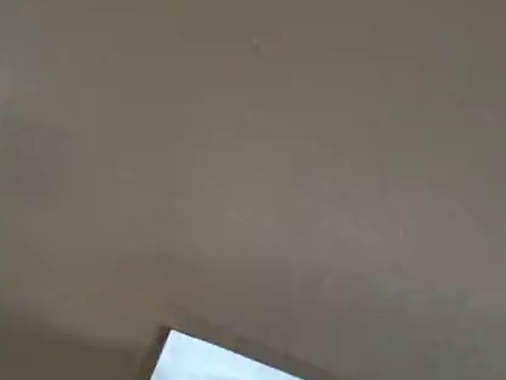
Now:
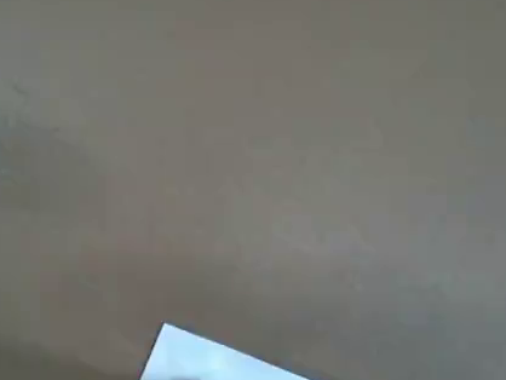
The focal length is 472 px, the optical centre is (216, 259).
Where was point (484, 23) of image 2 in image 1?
[447, 69]
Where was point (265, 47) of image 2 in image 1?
[257, 93]
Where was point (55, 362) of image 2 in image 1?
[78, 364]
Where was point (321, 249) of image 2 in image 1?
[305, 265]
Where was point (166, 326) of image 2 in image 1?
[173, 332]
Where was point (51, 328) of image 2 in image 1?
[75, 335]
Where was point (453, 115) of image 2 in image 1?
[420, 148]
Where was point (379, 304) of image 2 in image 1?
[356, 311]
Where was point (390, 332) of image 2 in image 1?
[365, 335]
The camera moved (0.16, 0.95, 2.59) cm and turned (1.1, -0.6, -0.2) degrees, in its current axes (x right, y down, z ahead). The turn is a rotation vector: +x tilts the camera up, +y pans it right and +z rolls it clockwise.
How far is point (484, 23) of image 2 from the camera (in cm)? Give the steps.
Same point in image 1: (447, 69)
Lens distortion: small
With the camera's turn undone = (447, 69) rotated by (-1.1, 0.6, 0.2) degrees = (452, 79)
Shift in y = 79 - 23 = 56 px
Pixels from centre = 79 - 259 = -180 px
Depth = (focal length * move down - pixels from centre * move ahead) / shift = (472 * 0.95 - (-180) * 2.59) / 56 = (448.4 - (-466.2)) / 56 = 914.6 / 56 = 16.3 cm
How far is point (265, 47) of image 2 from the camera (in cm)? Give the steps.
Same point in image 1: (257, 93)
Lens distortion: small
With the camera's turn undone = (257, 93) rotated by (-1.1, 0.6, 0.2) degrees = (262, 103)
Shift in y = 103 - 47 = 56 px
Pixels from centre = 103 - 259 = -156 px
Depth = (focal length * move down - pixels from centre * move ahead) / shift = (472 * 0.95 - (-156) * 2.59) / 56 = (448.4 - (-404.04)) / 56 = 852.44 / 56 = 15.2 cm
